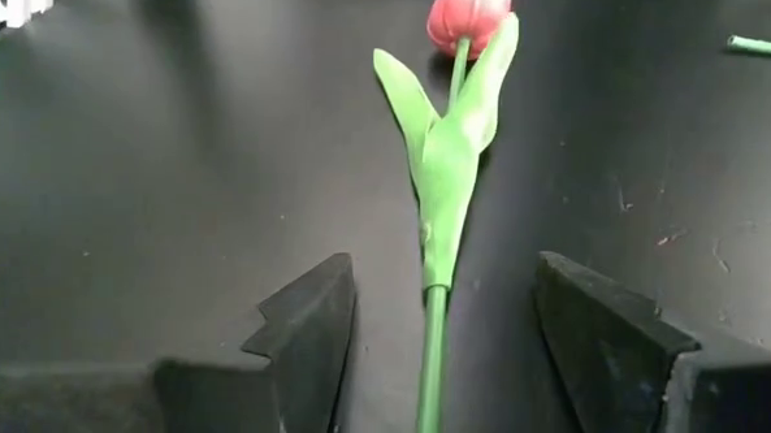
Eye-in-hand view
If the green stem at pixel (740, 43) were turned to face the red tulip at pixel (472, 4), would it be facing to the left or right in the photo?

Left.

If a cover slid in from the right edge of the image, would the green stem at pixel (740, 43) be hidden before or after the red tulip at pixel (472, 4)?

Before.

